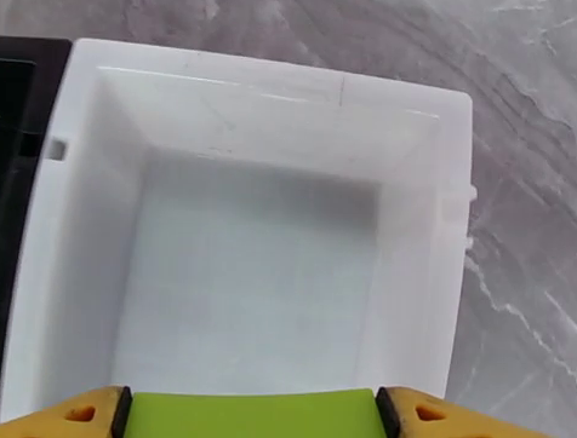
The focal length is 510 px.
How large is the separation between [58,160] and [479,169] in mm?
172

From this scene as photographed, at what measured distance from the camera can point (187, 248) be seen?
20.6 centimetres

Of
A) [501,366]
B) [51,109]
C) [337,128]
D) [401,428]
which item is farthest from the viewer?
[501,366]

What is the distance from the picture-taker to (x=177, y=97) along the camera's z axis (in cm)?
14.7

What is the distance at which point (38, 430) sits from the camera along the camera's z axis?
0.230 ft

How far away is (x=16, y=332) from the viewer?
0.123 metres

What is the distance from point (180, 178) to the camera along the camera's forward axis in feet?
0.688

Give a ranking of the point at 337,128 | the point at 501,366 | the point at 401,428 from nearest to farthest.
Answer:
the point at 401,428, the point at 337,128, the point at 501,366

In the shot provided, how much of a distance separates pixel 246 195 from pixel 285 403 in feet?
0.433

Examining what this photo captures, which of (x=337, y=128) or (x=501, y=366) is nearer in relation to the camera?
(x=337, y=128)

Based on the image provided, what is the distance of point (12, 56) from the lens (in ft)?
0.443

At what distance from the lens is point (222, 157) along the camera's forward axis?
21.0 cm

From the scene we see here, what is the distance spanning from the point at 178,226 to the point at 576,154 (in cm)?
19.1

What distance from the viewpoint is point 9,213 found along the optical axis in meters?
0.128

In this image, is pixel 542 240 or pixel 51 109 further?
pixel 542 240

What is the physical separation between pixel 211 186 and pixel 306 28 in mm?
86

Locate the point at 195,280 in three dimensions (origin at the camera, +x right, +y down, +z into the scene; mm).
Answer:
(-37, 25, 204)

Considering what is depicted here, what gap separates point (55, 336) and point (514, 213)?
0.190 m

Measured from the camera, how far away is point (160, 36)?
221mm

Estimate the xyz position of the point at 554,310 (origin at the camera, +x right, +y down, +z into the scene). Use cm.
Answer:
(12.3, 4.5, 20.8)

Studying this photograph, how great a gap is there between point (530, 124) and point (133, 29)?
0.640 feet

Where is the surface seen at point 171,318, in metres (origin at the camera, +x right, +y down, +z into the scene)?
(-0.047, 0.041, 0.201)
